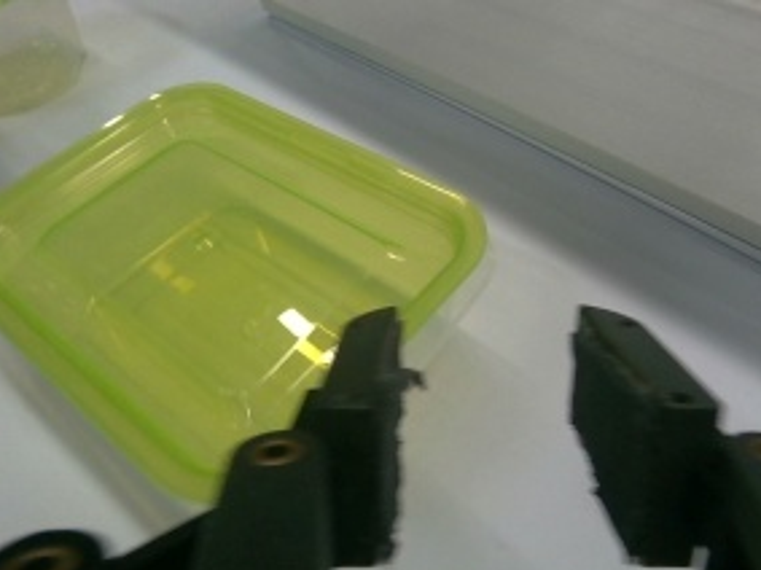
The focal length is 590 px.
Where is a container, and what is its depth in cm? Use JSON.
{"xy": [205, 254], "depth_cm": 23.0}
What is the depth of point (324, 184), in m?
0.20
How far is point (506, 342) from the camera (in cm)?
20.2
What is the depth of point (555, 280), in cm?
21.5
